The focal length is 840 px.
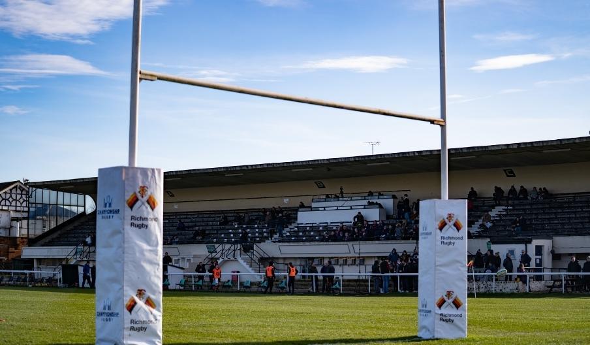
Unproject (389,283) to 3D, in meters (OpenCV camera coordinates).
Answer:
(4.31, 5.02, 38.00)

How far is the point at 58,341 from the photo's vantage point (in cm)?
1309

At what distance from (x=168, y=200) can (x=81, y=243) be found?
10.1 metres

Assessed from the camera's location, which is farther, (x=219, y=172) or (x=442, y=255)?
(x=219, y=172)

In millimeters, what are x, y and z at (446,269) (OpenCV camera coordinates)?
(2533, 1625, 14031)

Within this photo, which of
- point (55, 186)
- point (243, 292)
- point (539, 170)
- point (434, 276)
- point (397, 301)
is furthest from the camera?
point (55, 186)

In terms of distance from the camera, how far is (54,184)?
6203cm

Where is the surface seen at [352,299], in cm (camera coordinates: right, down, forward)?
(208, 457, 3014)

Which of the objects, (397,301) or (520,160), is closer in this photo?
(397,301)

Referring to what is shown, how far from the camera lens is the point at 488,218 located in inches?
1725

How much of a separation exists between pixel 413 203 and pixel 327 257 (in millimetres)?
6433

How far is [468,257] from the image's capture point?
39.5 metres

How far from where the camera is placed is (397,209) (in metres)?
48.8

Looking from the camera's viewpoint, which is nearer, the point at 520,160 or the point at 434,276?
the point at 434,276

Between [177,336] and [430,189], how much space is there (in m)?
38.3

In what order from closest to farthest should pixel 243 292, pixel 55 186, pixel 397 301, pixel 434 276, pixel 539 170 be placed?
1. pixel 434 276
2. pixel 397 301
3. pixel 243 292
4. pixel 539 170
5. pixel 55 186

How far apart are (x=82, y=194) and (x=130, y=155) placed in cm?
5921

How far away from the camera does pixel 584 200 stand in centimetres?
4238

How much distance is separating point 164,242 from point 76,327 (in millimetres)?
39330

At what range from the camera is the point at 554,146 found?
41031mm

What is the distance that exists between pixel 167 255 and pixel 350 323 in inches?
1215

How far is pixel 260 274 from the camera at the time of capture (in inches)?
1549

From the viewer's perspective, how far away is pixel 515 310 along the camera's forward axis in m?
22.1
